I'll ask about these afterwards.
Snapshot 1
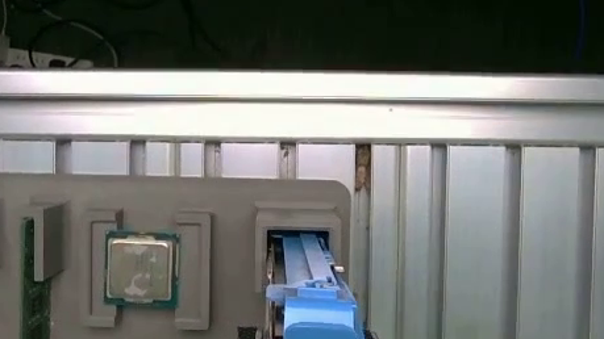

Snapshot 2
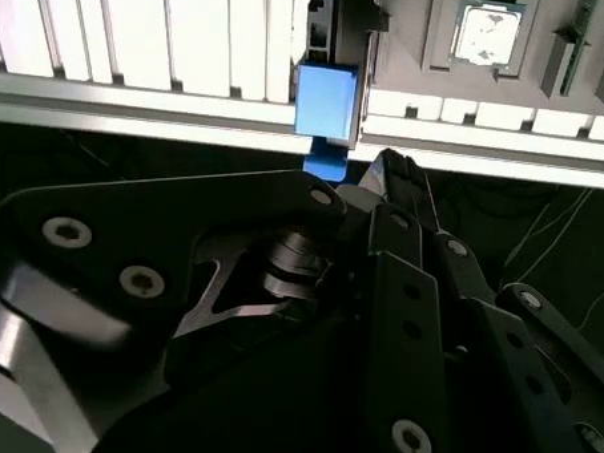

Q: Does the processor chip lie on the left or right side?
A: right
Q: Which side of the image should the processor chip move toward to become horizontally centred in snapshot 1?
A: right
